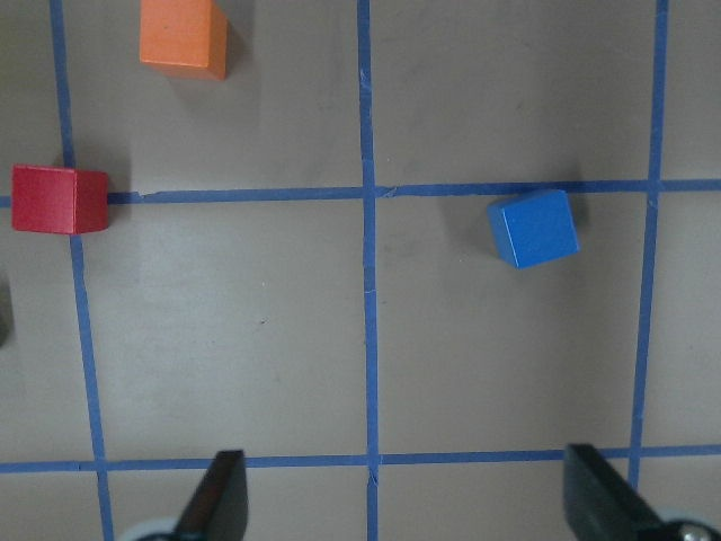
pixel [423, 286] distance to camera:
44.8 cm
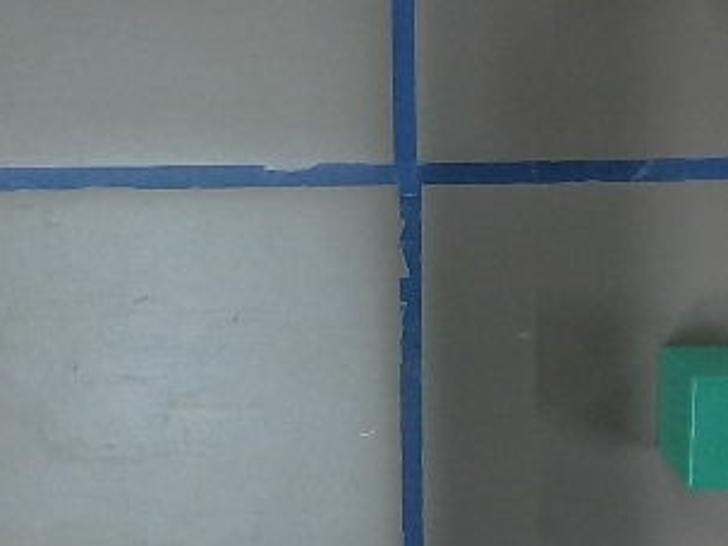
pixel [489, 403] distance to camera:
51.1 cm
